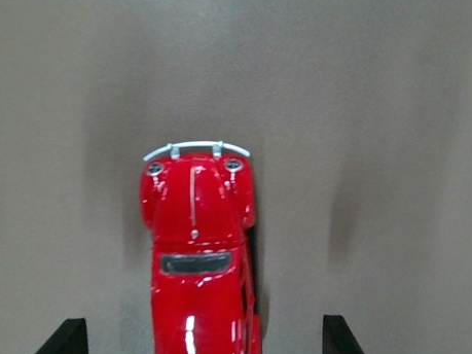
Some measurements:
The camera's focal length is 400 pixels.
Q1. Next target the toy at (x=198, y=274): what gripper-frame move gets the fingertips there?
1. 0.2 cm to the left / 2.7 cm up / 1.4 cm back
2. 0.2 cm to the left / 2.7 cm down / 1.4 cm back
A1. 1

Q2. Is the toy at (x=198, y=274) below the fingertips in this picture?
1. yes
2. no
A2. 2

